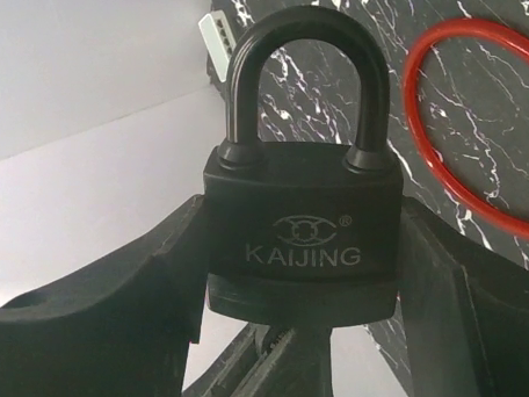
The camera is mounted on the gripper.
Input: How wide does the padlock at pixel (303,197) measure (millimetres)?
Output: roughly 52mm
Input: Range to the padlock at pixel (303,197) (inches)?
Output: roughly 5.2in
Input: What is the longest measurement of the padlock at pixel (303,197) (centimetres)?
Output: roughly 8.7cm
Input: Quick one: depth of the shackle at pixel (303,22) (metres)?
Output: roughly 0.119m
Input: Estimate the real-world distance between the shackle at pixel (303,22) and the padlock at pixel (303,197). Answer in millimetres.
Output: roughly 45mm
